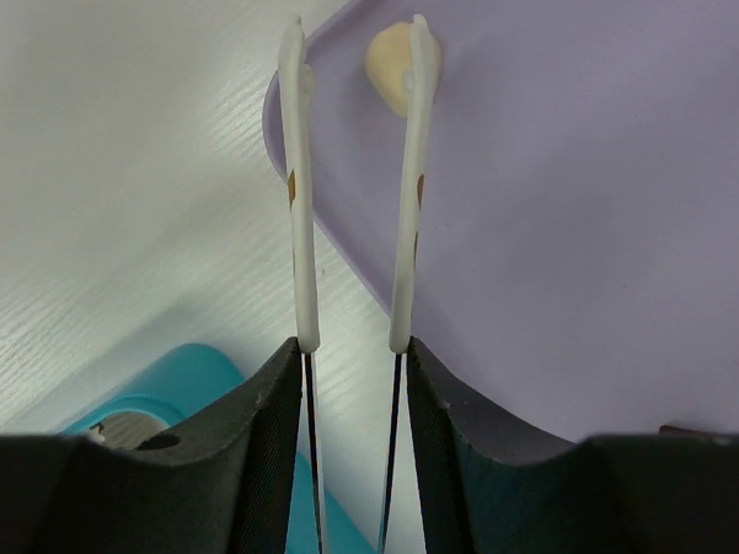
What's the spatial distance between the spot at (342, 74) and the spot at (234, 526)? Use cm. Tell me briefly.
They're about 17.5 cm apart.
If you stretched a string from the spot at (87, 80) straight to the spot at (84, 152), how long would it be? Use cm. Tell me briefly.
They're about 3.1 cm apart.
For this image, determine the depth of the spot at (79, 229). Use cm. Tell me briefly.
The camera is 21.8 cm from the spot at (79, 229).
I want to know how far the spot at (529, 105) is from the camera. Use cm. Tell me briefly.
19.5 cm, roughly.
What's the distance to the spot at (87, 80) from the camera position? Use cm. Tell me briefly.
The depth is 20.2 cm.
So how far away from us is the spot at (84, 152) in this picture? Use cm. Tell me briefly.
Looks like 21.0 cm.
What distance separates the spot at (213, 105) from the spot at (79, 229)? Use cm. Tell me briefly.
Roughly 8.6 cm.
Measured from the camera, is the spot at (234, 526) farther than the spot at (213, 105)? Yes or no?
no
